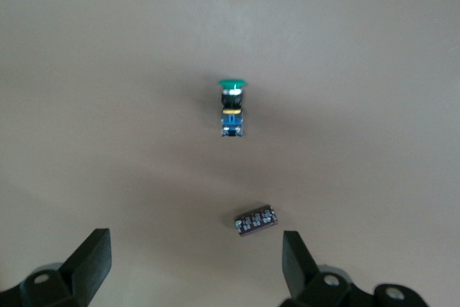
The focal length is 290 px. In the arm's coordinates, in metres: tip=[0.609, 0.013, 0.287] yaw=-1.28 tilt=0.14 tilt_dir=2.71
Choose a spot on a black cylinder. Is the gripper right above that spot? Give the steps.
Black cylinder: pixel (255, 219)
Going straight down, the gripper lands at: (226, 132)
Gap right in the image ≈ 0.045 m
Gap up in the image ≈ -0.141 m
Image right, in the arm's axes = (cos(yaw), sin(yaw)) = (cos(-1.28), sin(-1.28)) = (0.287, -0.958)
Image up, in the arm's axes = (-sin(yaw), cos(yaw)) = (0.958, 0.287)
Move = gap right × image right + gap up × image up = 0.045 × (0.287, -0.958) + (-0.141) × (0.958, 0.287) = (-0.122, -0.084) m
Target = tip + move = (0.609, 0.013) + (-0.122, -0.084) = (0.487, -0.071) m
Length of the move = √((-0.122)² + (-0.084)²) = 0.148 m
Lined up (within 0.02 m)? 0.148 ≥ 0.02, so no
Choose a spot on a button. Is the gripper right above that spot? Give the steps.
Button: pixel (232, 109)
Going straight down, the gripper lands at: (226, 132)
Gap right in the image ≈ 0.008 m
Gap up in the image ≈ 0.035 m
Image right, in the arm's axes = (cos(yaw), sin(yaw)) = (cos(-1.28), sin(-1.28)) = (0.287, -0.958)
Image up, in the arm's axes = (-sin(yaw), cos(yaw)) = (0.958, 0.287)
Move = gap right × image right + gap up × image up = 0.008 × (0.287, -0.958) + 0.035 × (0.958, 0.287) = (0.036, 0.002) m
Target = tip + move = (0.609, 0.013) + (0.036, 0.002) = (0.645, 0.015) m
Length of the move = √(0.036² + 0.002²) = 0.036 m
Lined up (within 0.02 m)? 0.036 ≥ 0.02, so no
